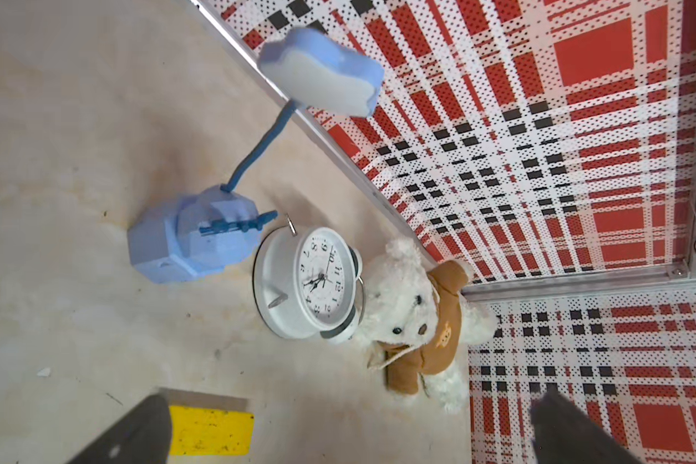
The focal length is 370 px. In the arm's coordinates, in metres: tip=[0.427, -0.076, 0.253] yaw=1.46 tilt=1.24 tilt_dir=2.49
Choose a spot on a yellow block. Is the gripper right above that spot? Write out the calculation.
Yellow block: pixel (206, 432)
Going straight down, the gripper lands at: (9, 415)
Gap right in the image ≈ 0.124 m
Gap up in the image ≈ -0.012 m
Image right, in the arm's axes = (cos(yaw), sin(yaw)) = (cos(1.46), sin(1.46)) = (0.111, 0.994)
Image up, in the arm's axes = (-sin(yaw), cos(yaw)) = (-0.994, 0.111)
Move = gap right * image right + gap up * image up = 0.124 * (0.111, 0.994) + (-0.012) * (-0.994, 0.111) = (0.026, 0.122) m
Goal = tip + move = (0.427, -0.076) + (0.026, 0.122) = (0.453, 0.046) m
Distance to move = sqrt(0.026^2 + 0.122^2) = 0.125 m
Lined up (within 0.02 m)? 0.125 >= 0.02, so no
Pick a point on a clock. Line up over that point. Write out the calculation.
Clock: pixel (306, 270)
Going straight down, the gripper lands at: (9, 415)
Gap right in the image ≈ 0.191 m
Gap up in the image ≈ 0.121 m
Image right, in the arm's axes = (cos(yaw), sin(yaw)) = (cos(1.46), sin(1.46)) = (0.111, 0.994)
Image up, in the arm's axes = (-sin(yaw), cos(yaw)) = (-0.994, 0.111)
Move = gap right * image right + gap up * image up = 0.191 * (0.111, 0.994) + 0.121 * (-0.994, 0.111) = (-0.099, 0.203) m
Goal = tip + move = (0.427, -0.076) + (-0.099, 0.203) = (0.328, 0.127) m
Distance to move = sqrt((-0.099)^2 + 0.203^2) = 0.226 m
Lined up before moving (within 0.02 m)? 0.226 >= 0.02, so no
